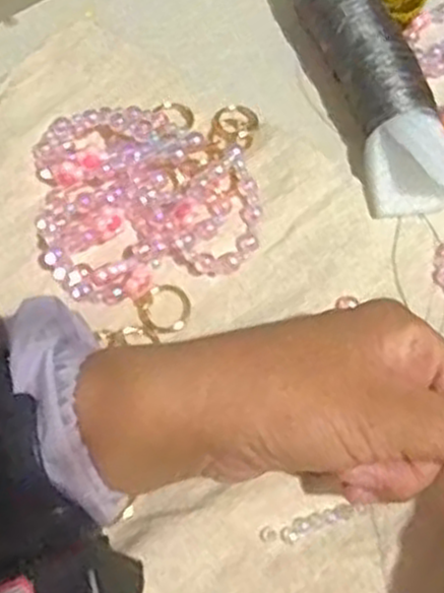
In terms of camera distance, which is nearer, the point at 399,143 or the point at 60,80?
the point at 399,143

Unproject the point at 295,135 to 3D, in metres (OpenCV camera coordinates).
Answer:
(0.038, -0.084, 0.410)

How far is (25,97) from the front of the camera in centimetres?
41.9

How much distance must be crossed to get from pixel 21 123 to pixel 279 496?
223 mm

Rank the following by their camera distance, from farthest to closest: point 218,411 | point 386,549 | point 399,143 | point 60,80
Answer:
point 60,80, point 399,143, point 386,549, point 218,411

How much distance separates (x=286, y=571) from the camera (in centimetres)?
33.3

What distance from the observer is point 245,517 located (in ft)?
1.100

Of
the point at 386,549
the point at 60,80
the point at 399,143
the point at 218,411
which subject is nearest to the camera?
the point at 218,411

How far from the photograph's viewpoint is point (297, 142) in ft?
1.332

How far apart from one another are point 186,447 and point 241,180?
161 millimetres

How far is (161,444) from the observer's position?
0.903 feet

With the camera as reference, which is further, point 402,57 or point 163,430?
point 402,57

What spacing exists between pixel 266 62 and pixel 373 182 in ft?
0.326

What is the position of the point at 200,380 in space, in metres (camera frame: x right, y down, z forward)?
(-0.006, 0.027, 0.274)

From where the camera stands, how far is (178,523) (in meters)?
0.331

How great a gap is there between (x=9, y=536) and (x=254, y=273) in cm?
15.6

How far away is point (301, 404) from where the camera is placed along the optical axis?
10.49 inches

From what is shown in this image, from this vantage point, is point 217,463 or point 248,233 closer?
point 217,463

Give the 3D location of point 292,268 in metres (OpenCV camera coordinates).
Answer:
(0.034, -0.014, 0.383)

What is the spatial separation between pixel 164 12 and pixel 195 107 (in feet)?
0.224

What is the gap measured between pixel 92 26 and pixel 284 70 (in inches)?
4.24

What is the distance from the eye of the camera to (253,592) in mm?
331

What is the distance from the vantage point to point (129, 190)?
0.379 meters
